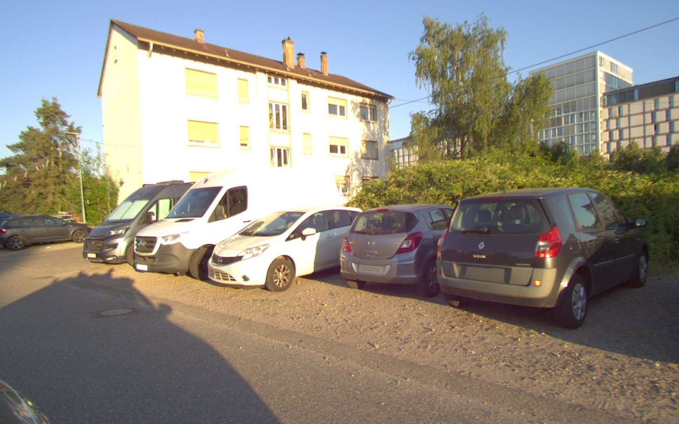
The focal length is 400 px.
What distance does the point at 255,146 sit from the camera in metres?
24.3

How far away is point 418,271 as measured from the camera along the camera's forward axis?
605 centimetres

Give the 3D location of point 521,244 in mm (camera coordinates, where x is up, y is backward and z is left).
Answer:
(-359, -4434, -2051)

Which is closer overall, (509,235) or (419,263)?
(509,235)

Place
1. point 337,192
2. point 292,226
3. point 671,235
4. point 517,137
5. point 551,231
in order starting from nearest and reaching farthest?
1. point 551,231
2. point 292,226
3. point 671,235
4. point 337,192
5. point 517,137

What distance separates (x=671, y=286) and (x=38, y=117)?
74.8 m

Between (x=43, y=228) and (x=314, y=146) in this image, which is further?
(x=314, y=146)

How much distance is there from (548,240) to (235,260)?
199 inches

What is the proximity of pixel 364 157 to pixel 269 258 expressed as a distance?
24.0 m

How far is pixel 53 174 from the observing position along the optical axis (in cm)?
5918

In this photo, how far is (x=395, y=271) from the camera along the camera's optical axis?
6.15 metres

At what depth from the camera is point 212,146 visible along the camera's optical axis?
74.6 feet

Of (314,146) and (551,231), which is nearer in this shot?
(551,231)

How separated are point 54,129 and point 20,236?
51.2 meters

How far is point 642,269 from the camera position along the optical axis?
19.8 feet

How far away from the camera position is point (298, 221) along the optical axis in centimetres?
785

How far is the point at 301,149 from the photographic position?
2654cm

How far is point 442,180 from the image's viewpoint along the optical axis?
1178 cm

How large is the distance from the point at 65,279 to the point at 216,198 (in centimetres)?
493

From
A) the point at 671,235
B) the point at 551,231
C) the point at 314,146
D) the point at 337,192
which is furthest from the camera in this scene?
the point at 314,146

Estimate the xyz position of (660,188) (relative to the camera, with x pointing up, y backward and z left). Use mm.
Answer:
(498, -8554, -6990)

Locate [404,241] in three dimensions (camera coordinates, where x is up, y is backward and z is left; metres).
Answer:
(-0.45, -6.18, -1.03)

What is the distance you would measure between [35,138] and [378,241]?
71.9 m
